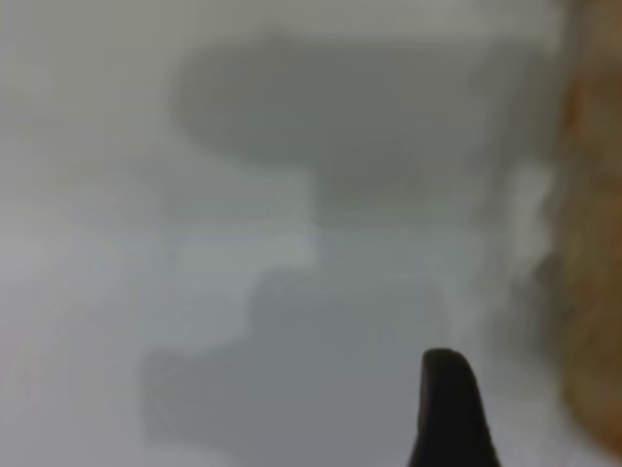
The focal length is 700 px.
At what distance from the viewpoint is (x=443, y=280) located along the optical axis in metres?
0.180

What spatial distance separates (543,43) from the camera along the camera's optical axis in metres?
0.174

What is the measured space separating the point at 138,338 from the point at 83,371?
1.7 cm

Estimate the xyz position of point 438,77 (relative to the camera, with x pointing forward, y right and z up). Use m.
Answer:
(0.176, 0.032, 0.039)

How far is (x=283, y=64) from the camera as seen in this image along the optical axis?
17.7 cm

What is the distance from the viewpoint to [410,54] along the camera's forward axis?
17.6cm

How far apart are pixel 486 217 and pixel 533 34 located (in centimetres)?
4.7

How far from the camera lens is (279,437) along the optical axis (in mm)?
184

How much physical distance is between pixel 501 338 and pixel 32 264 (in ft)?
0.402

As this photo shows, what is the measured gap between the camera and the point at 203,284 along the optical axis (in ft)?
0.597

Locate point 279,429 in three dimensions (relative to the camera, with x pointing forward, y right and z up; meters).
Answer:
(0.184, -0.008, -0.052)

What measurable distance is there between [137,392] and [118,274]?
0.103ft

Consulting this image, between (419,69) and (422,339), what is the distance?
69 millimetres

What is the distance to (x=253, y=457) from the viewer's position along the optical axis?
185 mm

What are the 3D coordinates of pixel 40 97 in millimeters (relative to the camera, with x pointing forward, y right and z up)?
(179, -68, 34)

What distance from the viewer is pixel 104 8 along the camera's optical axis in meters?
0.177

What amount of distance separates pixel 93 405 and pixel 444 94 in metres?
0.121

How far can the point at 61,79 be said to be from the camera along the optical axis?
179 mm
